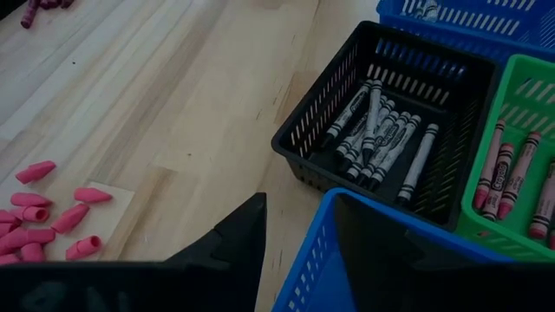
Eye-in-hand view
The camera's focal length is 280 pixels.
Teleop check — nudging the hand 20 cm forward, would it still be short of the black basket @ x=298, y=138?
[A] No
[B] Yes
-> A
